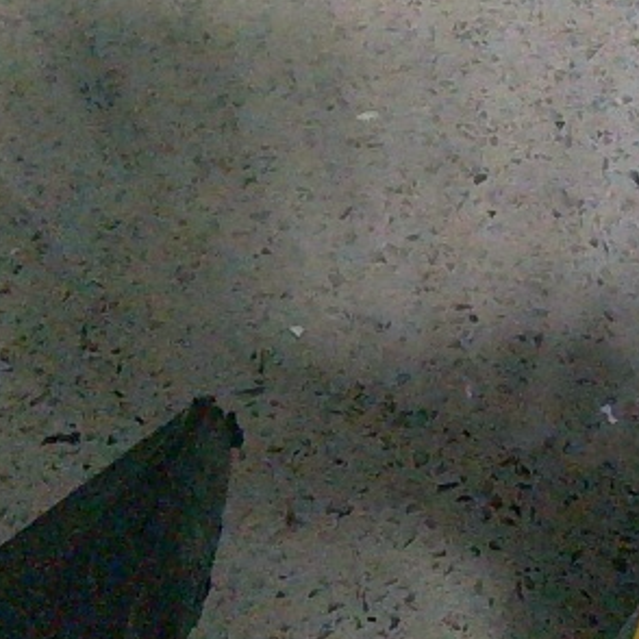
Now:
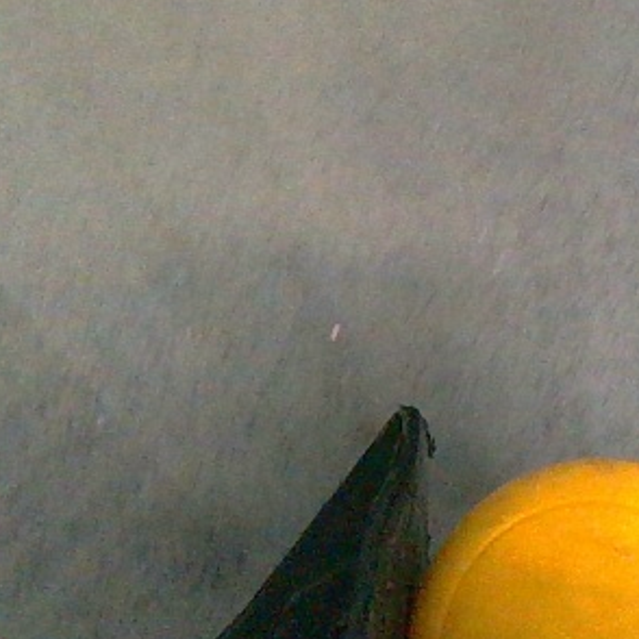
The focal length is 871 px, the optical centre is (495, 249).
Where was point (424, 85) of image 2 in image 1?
out of view
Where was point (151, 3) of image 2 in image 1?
out of view
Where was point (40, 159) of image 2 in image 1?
out of view
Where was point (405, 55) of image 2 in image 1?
out of view
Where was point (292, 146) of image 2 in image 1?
out of view
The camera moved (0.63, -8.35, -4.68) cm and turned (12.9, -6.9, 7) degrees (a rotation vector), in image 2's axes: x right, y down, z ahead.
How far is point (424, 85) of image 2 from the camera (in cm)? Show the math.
In image 1: out of view, so can't triangulate
Depth by eye ≈ 42.3 cm
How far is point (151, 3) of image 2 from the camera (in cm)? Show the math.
In image 1: out of view, so can't triangulate
Depth by eye ≈ 52.0 cm
